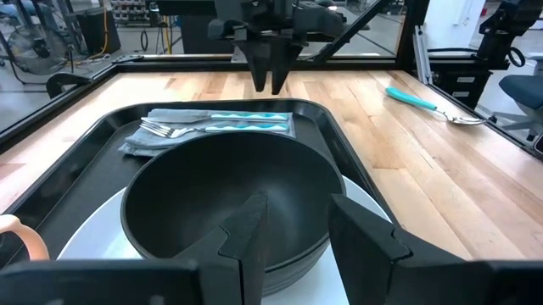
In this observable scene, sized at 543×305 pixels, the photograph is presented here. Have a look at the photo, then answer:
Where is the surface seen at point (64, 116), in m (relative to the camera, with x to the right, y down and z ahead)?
(-0.372, -0.068, 0.482)

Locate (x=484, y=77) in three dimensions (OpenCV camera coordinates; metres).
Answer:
(0.549, -0.202, 0.710)

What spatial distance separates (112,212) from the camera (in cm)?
24.5

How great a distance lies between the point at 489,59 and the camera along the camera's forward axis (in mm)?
684

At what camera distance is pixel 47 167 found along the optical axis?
35.6 centimetres

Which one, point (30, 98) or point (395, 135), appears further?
point (30, 98)

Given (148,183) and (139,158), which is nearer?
(148,183)

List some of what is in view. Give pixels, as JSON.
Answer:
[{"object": "fork", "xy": [212, 128]}]

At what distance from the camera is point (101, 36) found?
11.349 ft

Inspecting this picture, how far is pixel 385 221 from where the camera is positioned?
0.08 metres

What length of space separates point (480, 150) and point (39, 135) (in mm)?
665

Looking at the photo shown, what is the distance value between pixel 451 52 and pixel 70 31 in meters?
4.05

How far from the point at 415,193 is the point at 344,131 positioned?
15.4 centimetres

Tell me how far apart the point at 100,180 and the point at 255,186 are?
0.21 m

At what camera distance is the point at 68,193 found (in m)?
0.32

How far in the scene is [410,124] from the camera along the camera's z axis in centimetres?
45.2

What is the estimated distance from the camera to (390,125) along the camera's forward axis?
1.474ft

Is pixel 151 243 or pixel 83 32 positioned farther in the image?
pixel 83 32
